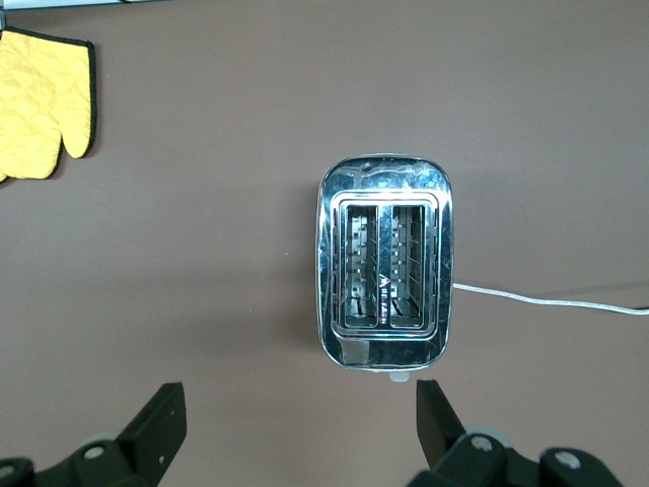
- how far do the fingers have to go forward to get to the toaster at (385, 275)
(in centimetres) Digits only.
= 29.3
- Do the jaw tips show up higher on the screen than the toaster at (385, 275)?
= no
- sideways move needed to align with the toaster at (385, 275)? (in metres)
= right: 0.082
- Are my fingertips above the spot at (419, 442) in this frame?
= yes
